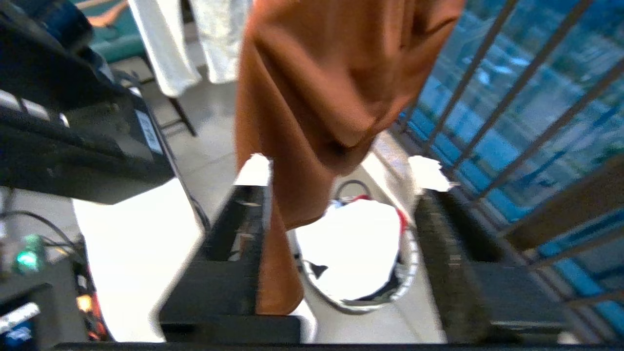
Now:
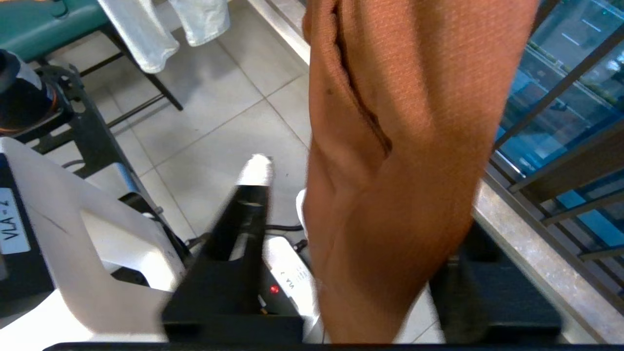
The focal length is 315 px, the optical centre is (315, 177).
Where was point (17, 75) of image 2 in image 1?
[99, 68]
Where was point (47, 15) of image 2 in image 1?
[99, 38]
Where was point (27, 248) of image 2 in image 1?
[158, 154]
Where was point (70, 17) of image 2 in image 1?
[117, 42]
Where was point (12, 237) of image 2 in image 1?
[150, 145]
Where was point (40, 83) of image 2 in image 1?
[113, 80]
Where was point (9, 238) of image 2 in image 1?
[149, 145]
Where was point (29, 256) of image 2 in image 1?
[159, 158]
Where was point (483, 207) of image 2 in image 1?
hidden
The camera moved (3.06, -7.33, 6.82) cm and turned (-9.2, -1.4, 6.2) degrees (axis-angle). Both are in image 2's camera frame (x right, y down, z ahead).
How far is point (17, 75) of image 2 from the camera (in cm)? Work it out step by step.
In image 1: (99, 68)
Lens distortion: too large to triangulate
Depth by eye ~ 38.6 cm
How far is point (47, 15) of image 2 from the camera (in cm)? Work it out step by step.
In image 1: (99, 38)
Lens distortion: too large to triangulate
Depth by eye ~ 93.7 cm
